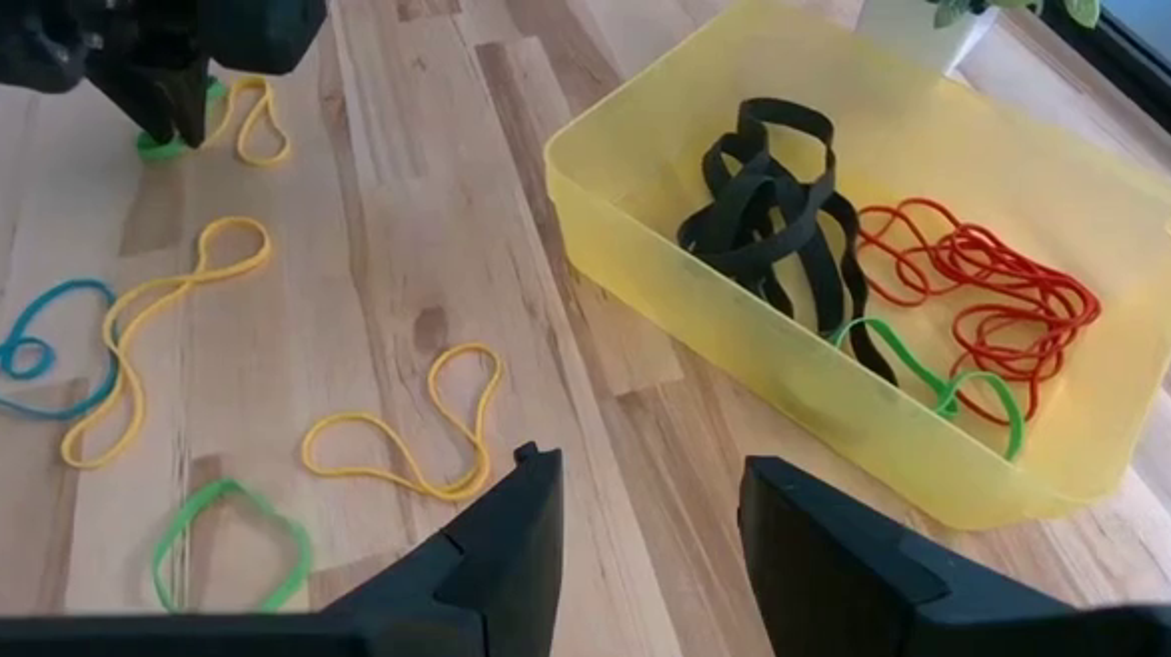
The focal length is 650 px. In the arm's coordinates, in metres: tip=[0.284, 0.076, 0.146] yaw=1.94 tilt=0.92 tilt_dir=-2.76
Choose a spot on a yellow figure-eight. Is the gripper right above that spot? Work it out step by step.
Yellow figure-eight: pixel (480, 470)
Where the gripper would land: (632, 636)
Gap right in the image ≈ -0.063 m
Gap up in the image ≈ 0.066 m
Image right, in the arm's axes = (cos(yaw), sin(yaw)) = (cos(1.94), sin(1.94)) = (-0.361, 0.933)
Image up, in the arm's axes = (-sin(yaw), cos(yaw)) = (-0.933, -0.361)
Move = gap right · image right + gap up · image up = -0.063 · (-0.361, 0.933) + 0.066 · (-0.933, -0.361) = (-0.039, -0.083) m
Target = tip + move = (0.284, 0.076) + (-0.039, -0.083) = (0.245, -0.007) m
Length of the move = √((-0.039)² + (-0.083)²) = 0.092 m
Lined up (within 0.02 m)? 0.092 ≥ 0.02, so no
